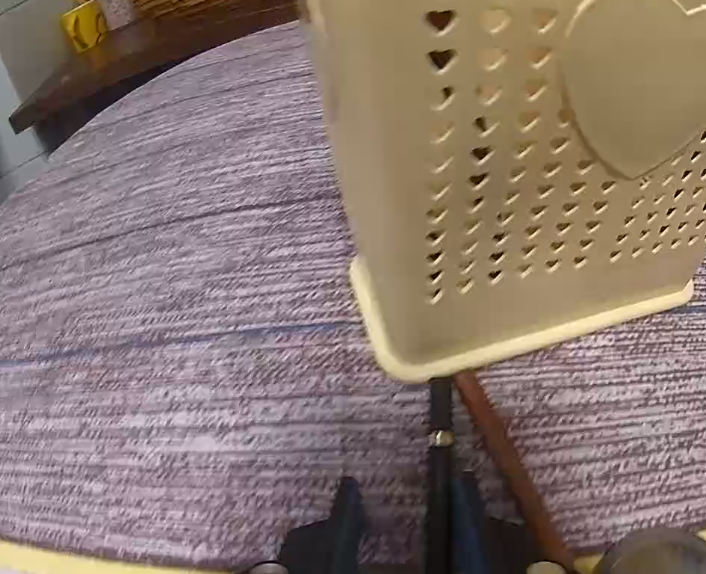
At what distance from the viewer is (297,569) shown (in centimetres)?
7.4

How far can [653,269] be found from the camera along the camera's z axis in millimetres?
131

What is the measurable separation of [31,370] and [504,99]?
0.711ft

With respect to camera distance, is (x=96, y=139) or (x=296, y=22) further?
(x=296, y=22)

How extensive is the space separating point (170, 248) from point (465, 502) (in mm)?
176

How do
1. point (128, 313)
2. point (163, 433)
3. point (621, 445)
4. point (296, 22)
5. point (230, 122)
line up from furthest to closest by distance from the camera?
point (296, 22), point (230, 122), point (128, 313), point (163, 433), point (621, 445)

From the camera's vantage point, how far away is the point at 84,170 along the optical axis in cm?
29.7

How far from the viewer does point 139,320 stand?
0.183 metres

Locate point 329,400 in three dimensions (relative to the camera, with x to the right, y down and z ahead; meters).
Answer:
(-0.008, 0.036, 0.144)

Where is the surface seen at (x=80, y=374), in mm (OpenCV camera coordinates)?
(-117, 31, 168)

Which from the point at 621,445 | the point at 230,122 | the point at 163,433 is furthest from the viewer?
the point at 230,122

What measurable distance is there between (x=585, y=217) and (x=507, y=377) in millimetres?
60

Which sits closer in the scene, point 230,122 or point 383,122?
point 383,122

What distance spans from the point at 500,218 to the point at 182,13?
0.728m

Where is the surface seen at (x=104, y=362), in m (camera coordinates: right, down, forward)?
(-0.104, 0.027, 0.170)

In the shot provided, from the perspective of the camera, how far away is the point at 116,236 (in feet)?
0.748

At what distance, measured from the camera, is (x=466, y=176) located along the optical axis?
89mm

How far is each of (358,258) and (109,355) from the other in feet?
0.365

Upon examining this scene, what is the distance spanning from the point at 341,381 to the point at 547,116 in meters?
0.103

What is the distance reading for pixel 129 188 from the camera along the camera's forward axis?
0.260 metres

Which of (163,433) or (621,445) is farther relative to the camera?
(163,433)

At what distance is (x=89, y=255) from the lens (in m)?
0.222

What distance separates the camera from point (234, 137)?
27.3cm
